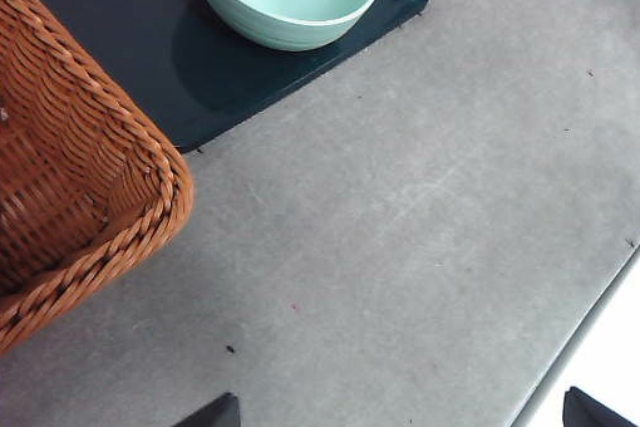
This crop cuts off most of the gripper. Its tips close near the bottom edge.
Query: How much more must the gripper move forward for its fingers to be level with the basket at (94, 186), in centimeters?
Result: Approx. 18.8 cm.
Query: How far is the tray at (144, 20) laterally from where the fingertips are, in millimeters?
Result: Close to 161 mm left.
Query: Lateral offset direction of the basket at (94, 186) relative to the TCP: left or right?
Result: Easy: left.
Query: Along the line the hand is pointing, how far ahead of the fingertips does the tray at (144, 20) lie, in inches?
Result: The tray at (144, 20): 11.1 in.
